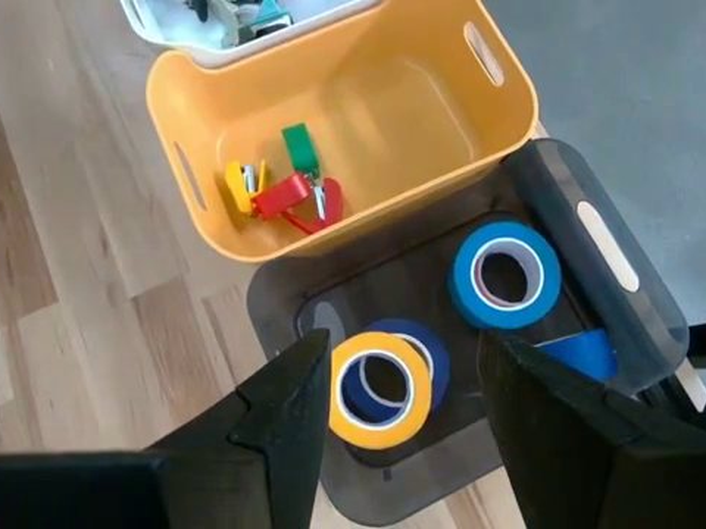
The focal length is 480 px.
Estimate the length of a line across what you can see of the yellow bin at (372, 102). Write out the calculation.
Real span ≈ 20.8 cm
Opposite edges: (174, 169), (530, 83)
Span in the image = sqrt((530 - 174)^2 + (169 - 83)^2) = 366 px
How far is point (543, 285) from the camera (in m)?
0.268
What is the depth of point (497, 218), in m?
0.331
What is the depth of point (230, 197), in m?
0.326
